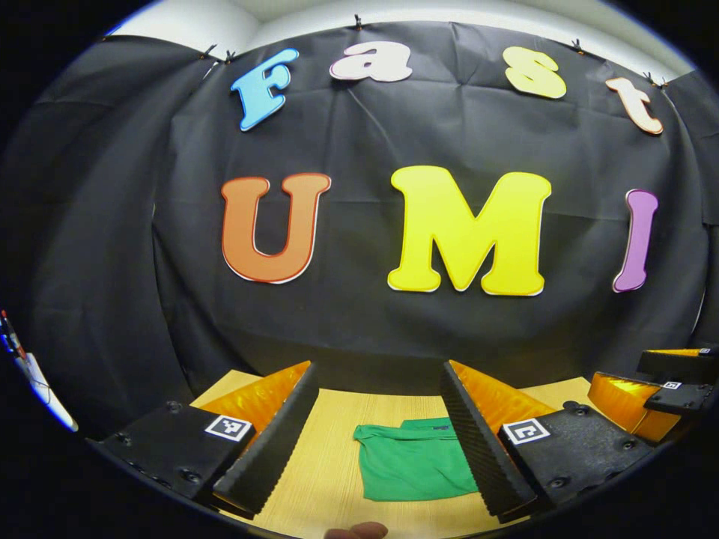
**Question:** What's the camera depth reading for point (x=472, y=383)?
Options: 28.2 centimetres | 9.9 centimetres | 16.7 centimetres | 47.6 centimetres
**Answer:** 9.9 centimetres

**Question:** Point (x=466, y=424) is how far from the camera?
Options: 7.4 centimetres | 4.2 centimetres
**Answer:** 7.4 centimetres

**Question:** depth check: point (x=296, y=418) beyond point (x=261, y=425)?
Options: Yes | No
**Answer:** Yes

**Question:** I want to know how far point (x=288, y=416) is from the camera.
Options: 17.7 centimetres | 8.2 centimetres | 3.8 centimetres | 38.3 centimetres
**Answer:** 8.2 centimetres

**Question:** Estimate the true distance between point (x=255, y=409) and point (x=472, y=383).
Options: 5.5 centimetres | 10.4 centimetres
**Answer:** 10.4 centimetres

**Question:** Estimate the distance that separates point (x=288, y=416) and point (x=472, y=415).
Options: 7.7 centimetres | 12.3 centimetres
**Answer:** 7.7 centimetres

**Question:** the depth at point (x=472, y=415)?
Options: 1.9 centimetres | 3.7 centimetres | 7.2 centimetres
**Answer:** 7.2 centimetres

